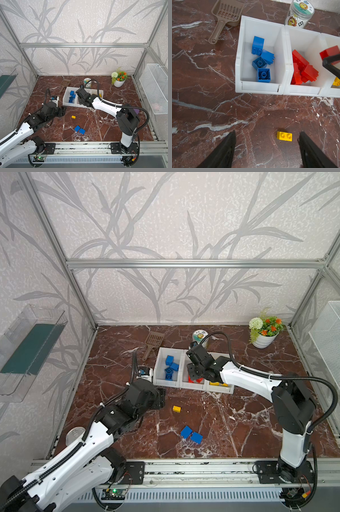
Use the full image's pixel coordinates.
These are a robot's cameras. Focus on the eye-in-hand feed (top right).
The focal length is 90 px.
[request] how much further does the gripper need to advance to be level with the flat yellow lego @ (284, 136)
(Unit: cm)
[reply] 8.4 cm forward.
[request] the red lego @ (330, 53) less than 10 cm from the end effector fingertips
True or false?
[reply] False.
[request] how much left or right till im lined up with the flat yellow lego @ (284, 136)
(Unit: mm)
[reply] 43 mm to the right, roughly.
